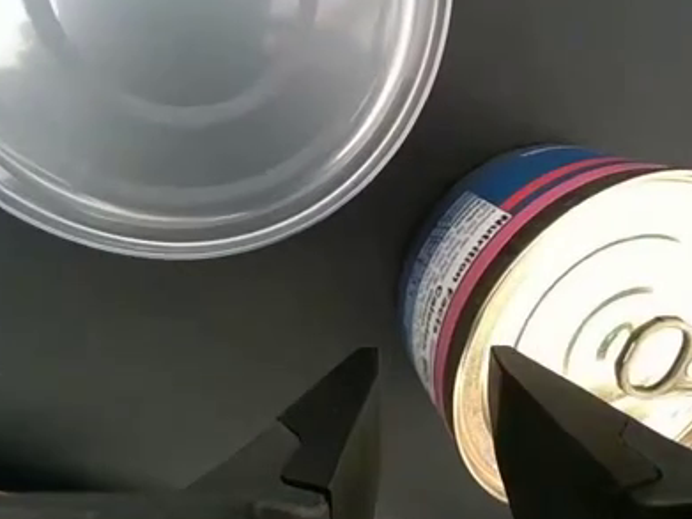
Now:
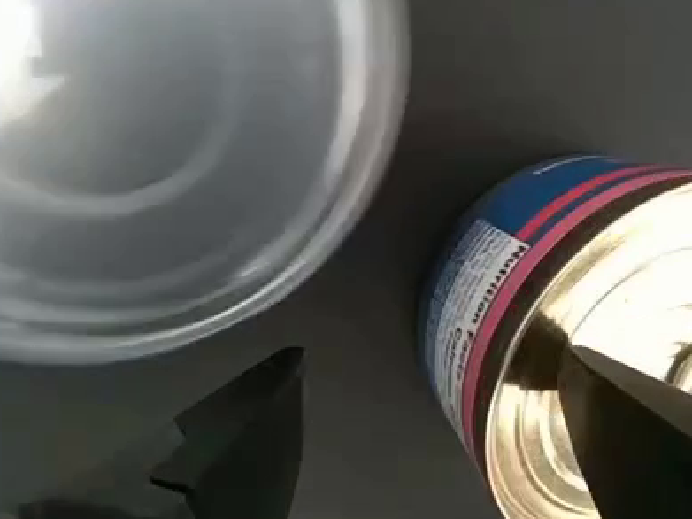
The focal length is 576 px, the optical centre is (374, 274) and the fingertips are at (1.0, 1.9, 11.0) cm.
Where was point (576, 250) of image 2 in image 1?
[550, 222]
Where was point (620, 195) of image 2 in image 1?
[595, 178]
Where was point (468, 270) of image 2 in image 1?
[453, 235]
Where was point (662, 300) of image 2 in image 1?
[620, 280]
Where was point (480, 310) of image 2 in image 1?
[461, 270]
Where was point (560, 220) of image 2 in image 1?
[540, 195]
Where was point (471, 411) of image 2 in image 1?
[443, 364]
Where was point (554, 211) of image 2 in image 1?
[536, 187]
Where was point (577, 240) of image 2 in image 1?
[553, 213]
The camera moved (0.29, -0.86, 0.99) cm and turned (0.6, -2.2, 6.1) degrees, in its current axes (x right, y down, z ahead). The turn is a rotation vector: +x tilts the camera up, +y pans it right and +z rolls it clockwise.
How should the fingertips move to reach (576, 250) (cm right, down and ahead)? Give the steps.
In image 1: (550, 222)
Lens distortion: small
Corrected for the turn = (550, 222) rotated by (-0.6, 2.2, -6.1) degrees = (568, 208)
Parallax in y = 208 − 250 = -42 px
Pixels from centre = 208 − 274 = -66 px
Depth = (focal length × move down − pixels from centre × move ahead) / parallax = (576 × (-0.86) − (-66) × 0.99) / (-42) = (-495.36 − (-65.34)) / (-42) = -430.02 / (-42) = 10.2 cm
Right of the camera = (x − centre x) × depth / focal length = (576 − 374) × 10.2 / 576 = 3.6 cm
Down from the camera = (y − centre y) × depth / focal length = (250 − 274) × 10.2 / 576 = -0.4 cm
Offset = (right, down, depth) − fingertips = (3.6, -0.4, 10.2) − (1.0, 1.9, 11.0) = (2.6, -2.3, -0.8) cm
Between the fingers? no
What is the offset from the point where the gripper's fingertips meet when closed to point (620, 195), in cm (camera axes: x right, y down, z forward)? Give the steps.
In image 1: (595, 178)
Lens distortion: small
Corrected for the turn = (595, 178) rotated by (-0.6, 2.2, -6.1) degrees = (609, 158)
Parallax in y = 158 − 195 = -37 px
Pixels from centre = 158 − 274 = -116 px
Depth = (focal length × move down − pixels from centre × move ahead) / parallax = (576 × (-0.86) − (-116) × 0.99) / (-37) = (-495.36 − (-114.84)) / (-37) = -380.52 / (-37) = 10.3 cm
Right of the camera = (x − centre x) × depth / focal length = (620 − 374) × 10.3 / 576 = 4.4 cm
Down from the camera = (y − centre y) × depth / focal length = (195 − 274) × 10.3 / 576 = -1.4 cm
Offset = (right, down, depth) − fingertips = (4.4, -1.4, 10.3) − (1.0, 1.9, 11.0) = (3.4, -3.3, -0.7) cm
Between the fingers? no
